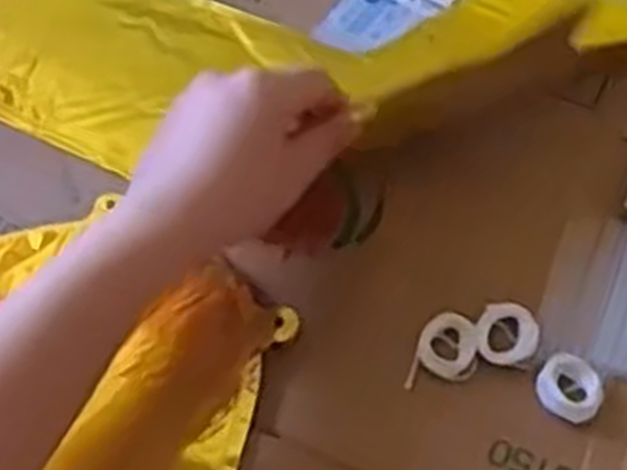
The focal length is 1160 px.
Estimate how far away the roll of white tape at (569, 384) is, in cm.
47.0
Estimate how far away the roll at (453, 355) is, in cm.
48.3
